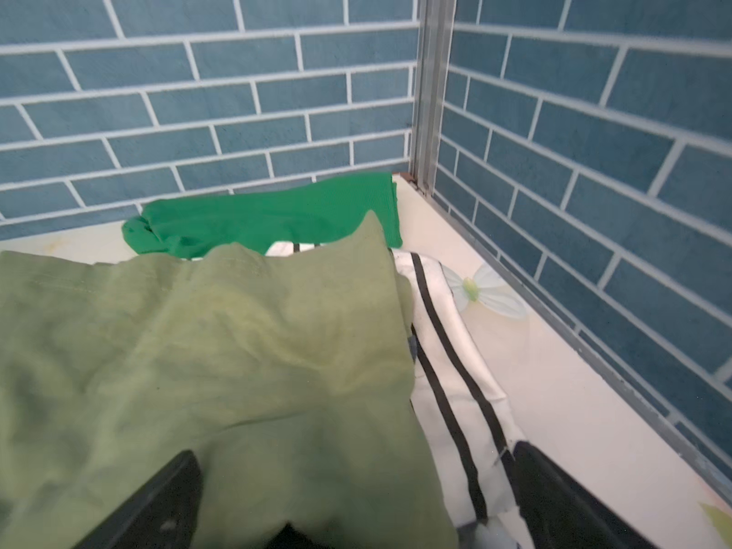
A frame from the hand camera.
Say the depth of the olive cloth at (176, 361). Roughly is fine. The olive cloth at (176, 361) sits about 0.14 meters away.
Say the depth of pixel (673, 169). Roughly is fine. Pixel (673, 169) sits about 0.22 meters away.
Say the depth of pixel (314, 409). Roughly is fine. Pixel (314, 409) sits about 0.14 meters away.
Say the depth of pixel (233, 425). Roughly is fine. Pixel (233, 425) sits about 0.12 meters away.
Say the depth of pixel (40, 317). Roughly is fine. Pixel (40, 317) sits about 0.16 meters away.
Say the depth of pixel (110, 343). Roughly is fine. Pixel (110, 343) sits about 0.16 meters away.
